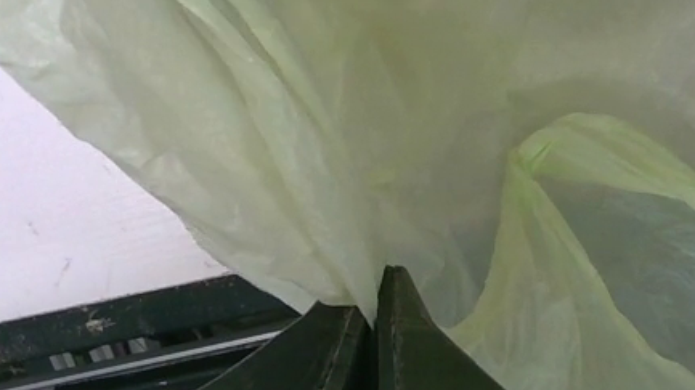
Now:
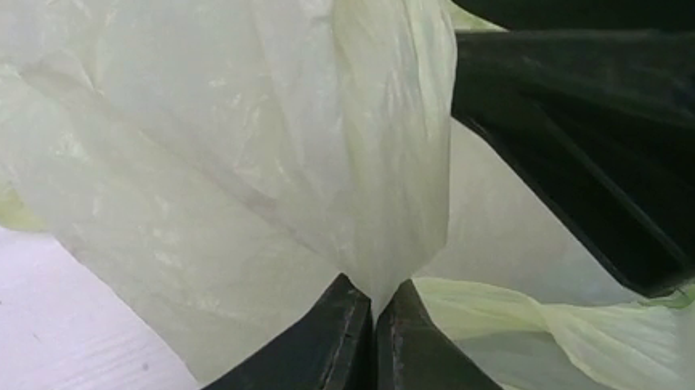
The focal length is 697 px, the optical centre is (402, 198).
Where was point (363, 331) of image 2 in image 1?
on the gripper
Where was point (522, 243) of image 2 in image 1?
out of view
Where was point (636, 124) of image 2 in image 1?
out of view
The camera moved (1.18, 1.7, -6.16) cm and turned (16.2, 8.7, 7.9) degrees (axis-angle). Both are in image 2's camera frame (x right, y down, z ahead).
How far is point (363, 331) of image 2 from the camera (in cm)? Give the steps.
In image 1: it moves with the camera, so can't triangulate
Estimated depth ≈ 11.0 cm
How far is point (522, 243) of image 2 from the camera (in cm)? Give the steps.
In image 1: out of view, so can't triangulate
Estimated depth ≈ 32.1 cm
